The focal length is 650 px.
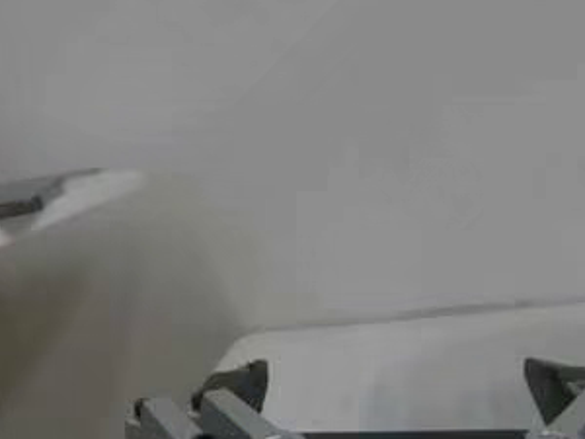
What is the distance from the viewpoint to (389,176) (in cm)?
70.0

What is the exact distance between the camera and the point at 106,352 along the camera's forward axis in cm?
82.1

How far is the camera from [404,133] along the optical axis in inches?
27.06

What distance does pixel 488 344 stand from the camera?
610mm

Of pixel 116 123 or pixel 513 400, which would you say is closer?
pixel 513 400

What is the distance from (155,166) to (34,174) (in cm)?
15.2

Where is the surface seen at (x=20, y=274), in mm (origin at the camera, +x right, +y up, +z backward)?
(-331, -67, -826)

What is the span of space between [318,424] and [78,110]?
0.465m

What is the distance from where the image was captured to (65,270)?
812mm

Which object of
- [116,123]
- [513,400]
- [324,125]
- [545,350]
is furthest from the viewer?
[116,123]

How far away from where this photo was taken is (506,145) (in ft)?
2.182

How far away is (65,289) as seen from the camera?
32.14 inches

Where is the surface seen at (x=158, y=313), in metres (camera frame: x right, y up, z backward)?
(-0.159, -0.113, -0.795)

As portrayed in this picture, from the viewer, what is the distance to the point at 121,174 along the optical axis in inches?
26.53

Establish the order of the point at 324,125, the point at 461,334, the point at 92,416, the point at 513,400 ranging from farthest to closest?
1. the point at 92,416
2. the point at 324,125
3. the point at 461,334
4. the point at 513,400

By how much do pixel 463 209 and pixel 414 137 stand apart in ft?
0.311

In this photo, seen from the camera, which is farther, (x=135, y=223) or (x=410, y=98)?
(x=135, y=223)

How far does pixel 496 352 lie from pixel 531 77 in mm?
284

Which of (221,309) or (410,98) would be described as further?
(221,309)

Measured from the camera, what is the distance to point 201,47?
720mm

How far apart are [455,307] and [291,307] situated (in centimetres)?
18.9

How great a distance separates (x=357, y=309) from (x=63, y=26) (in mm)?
461

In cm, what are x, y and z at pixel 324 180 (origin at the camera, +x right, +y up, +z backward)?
(3.7, 4.3, -71.8)
